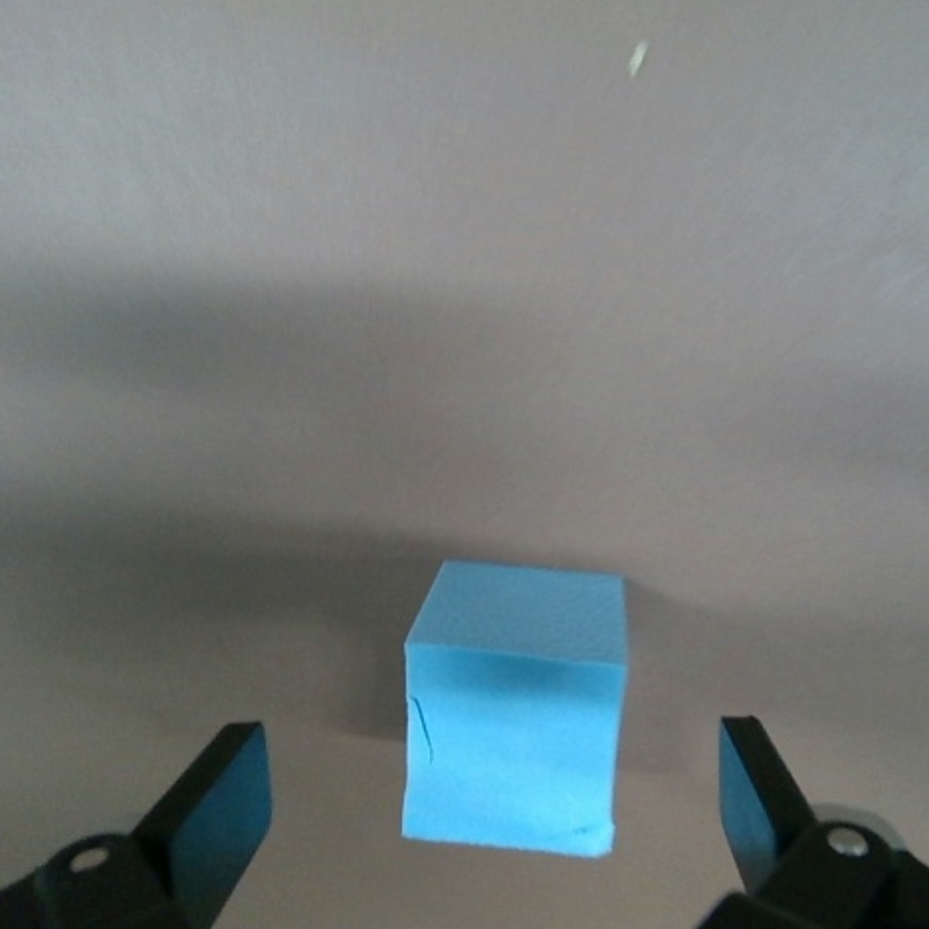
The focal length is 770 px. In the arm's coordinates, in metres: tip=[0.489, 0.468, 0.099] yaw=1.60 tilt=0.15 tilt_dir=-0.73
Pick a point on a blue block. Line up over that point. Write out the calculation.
Blue block: at (516, 652)
Going straight down, the gripper lands at: (515, 660)
Error right in the image ≈ 0.000 m
Error up in the image ≈ 0.003 m
Image right, in the arm's axes = (cos(yaw), sin(yaw)) = (cos(1.60), sin(1.60)) = (-0.029, 1.000)
Image up, in the arm's axes = (-sin(yaw), cos(yaw)) = (-1.000, -0.029)
Move = error right × image right + error up × image up = 0.000 × (-0.029, 1.000) + 0.003 × (-1.000, -0.029) = (-0.003, 0.000) m
Goal = tip + move = (0.489, 0.468) + (-0.003, 0.000) = (0.486, 0.468) m
Distance to move = √((-0.003)² + 0.000²) = 0.003 m
Lined up already (within 0.02 m)? 0.003 < 0.02, so yes
